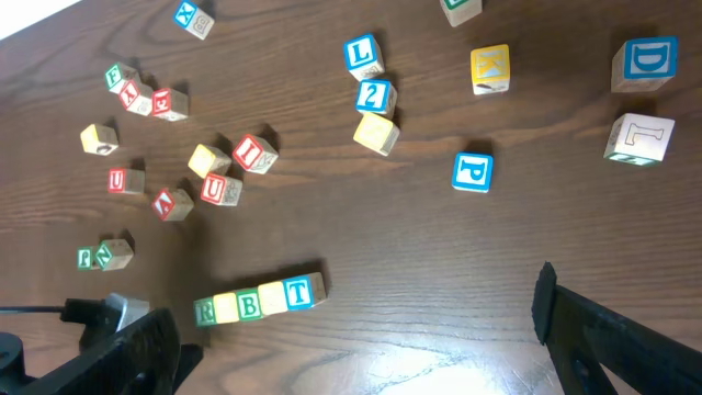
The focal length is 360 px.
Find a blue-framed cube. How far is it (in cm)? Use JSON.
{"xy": [472, 179], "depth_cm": 29.8}
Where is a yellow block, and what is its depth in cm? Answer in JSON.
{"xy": [271, 291], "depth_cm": 36.1}
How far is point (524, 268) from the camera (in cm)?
30.6
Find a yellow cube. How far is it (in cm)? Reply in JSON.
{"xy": [488, 58], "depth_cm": 29.9}
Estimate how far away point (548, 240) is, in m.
0.301
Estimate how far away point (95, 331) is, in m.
0.324
